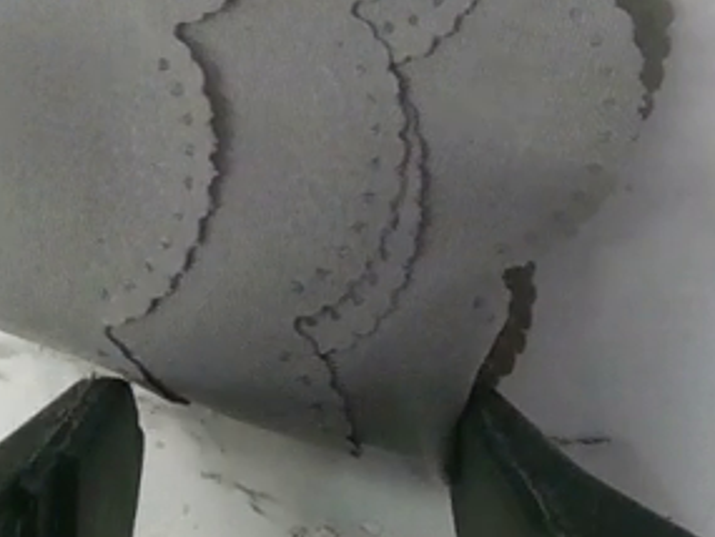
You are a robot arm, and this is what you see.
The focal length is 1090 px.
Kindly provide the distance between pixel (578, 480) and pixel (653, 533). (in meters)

Approx. 0.014 m

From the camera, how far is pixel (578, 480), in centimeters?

Approx. 10.5 cm

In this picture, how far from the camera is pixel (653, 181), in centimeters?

Approx. 13.5 cm

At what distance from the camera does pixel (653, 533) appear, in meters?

Approx. 0.091 m

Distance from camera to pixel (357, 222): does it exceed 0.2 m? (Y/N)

N

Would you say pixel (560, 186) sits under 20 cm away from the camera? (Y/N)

Y

